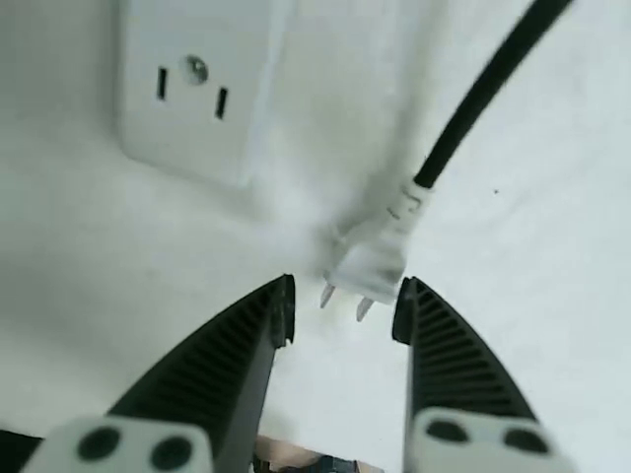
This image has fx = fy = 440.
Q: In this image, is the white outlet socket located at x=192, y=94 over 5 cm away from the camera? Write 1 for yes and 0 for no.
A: 1
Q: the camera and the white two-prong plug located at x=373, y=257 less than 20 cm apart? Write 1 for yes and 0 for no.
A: 1
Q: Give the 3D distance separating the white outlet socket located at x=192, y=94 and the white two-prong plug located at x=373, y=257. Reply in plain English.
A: The straight-line distance between the white outlet socket located at x=192, y=94 and the white two-prong plug located at x=373, y=257 is 6.2 cm.
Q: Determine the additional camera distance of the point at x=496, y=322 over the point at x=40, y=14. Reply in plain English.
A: The extra depth of the point at x=496, y=322 over the point at x=40, y=14 is 5.3 cm.
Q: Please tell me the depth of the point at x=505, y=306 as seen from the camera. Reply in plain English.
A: In camera coordinates, the point at x=505, y=306 has a depth of 14.7 cm.
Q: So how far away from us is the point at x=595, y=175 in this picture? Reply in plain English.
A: In this image, the depth of the point at x=595, y=175 is roughly 11.7 cm.
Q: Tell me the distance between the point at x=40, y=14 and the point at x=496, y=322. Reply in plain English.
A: The distance of the point at x=40, y=14 from the point at x=496, y=322 is about 15.4 cm.
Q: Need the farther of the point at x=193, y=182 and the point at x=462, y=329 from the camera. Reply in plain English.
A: When the point at x=193, y=182 and the point at x=462, y=329 are compared by camera distance, the farther is the point at x=193, y=182.
